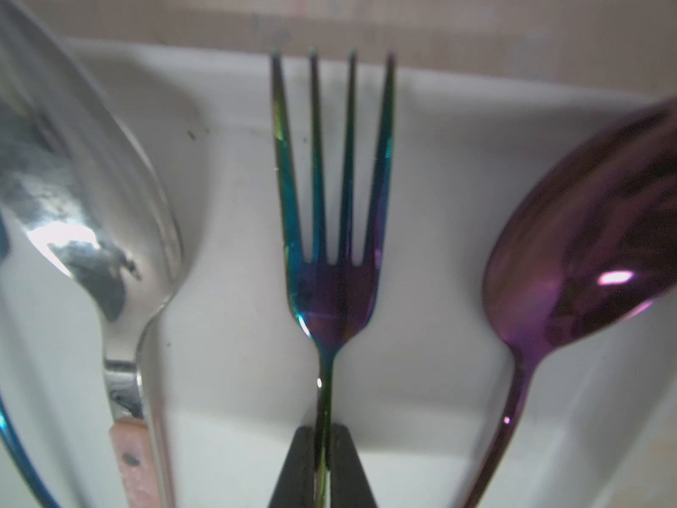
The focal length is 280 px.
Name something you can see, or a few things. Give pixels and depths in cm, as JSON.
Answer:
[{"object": "tray", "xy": [233, 220], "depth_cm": 6.8}, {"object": "fork", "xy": [331, 281], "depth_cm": 6.7}]

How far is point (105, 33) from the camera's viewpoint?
0.195 ft

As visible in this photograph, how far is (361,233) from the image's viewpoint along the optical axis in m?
0.066

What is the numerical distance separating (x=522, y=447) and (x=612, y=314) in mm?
46

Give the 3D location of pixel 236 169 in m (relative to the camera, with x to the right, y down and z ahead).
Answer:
(-0.023, -0.018, 0.064)

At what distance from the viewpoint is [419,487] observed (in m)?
0.095

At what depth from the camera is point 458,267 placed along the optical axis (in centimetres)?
7.0

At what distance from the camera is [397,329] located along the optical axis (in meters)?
0.075

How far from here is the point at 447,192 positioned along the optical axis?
0.064m

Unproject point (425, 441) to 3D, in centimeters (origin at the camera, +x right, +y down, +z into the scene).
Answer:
(2.7, 5.4, 8.8)

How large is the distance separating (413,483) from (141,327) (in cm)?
9.6

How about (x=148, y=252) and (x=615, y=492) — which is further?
(x=615, y=492)

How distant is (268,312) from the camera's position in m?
0.075

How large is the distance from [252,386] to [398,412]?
0.044 m

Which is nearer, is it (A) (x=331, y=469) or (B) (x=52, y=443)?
(A) (x=331, y=469)

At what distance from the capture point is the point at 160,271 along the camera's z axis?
0.225 ft

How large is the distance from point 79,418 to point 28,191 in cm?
7.7
